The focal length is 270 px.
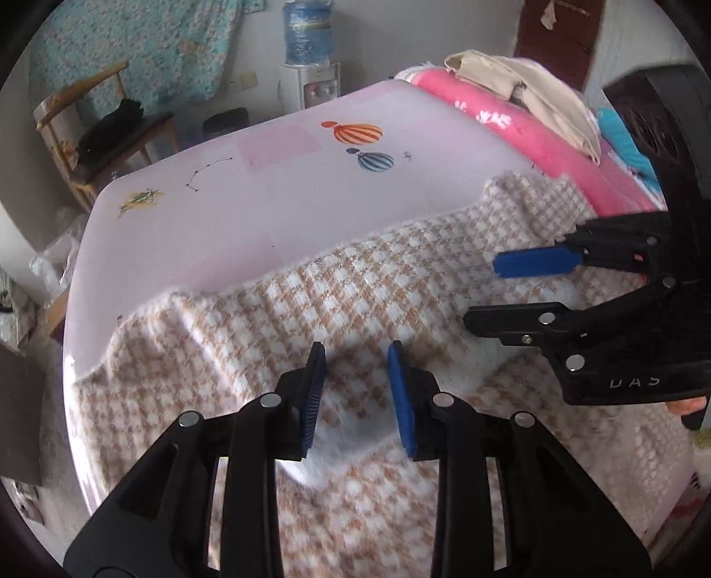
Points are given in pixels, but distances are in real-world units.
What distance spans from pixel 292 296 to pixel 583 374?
134 millimetres

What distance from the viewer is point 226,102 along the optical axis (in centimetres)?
111.7

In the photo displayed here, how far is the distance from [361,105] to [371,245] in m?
0.326

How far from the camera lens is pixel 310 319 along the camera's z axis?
0.435ft

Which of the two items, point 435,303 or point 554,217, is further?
point 554,217

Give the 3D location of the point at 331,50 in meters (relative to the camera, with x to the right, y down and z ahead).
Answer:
(-0.133, -1.200, 1.021)

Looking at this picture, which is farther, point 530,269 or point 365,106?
point 365,106

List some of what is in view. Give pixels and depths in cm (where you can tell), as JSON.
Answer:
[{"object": "pink blanket", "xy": [525, 134], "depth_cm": 29.9}, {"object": "water dispenser", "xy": [309, 58]}, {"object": "wooden chair", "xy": [130, 145]}, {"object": "pale pink bed sheet", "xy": [249, 196], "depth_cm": 24.8}, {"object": "beige cloth", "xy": [533, 85], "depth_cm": 31.9}]

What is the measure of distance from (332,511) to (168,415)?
101 millimetres

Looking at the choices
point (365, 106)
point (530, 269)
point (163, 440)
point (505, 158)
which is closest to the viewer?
point (163, 440)

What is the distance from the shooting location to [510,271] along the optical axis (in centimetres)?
14.6

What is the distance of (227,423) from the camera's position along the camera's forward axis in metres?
0.070

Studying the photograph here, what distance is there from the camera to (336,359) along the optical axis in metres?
0.124

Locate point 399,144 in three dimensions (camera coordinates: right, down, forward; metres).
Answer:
(0.052, -0.171, 0.301)

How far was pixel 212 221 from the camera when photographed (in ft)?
0.748

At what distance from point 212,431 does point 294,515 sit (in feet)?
0.212

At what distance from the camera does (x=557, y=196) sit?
0.203 metres

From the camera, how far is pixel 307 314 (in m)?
0.134
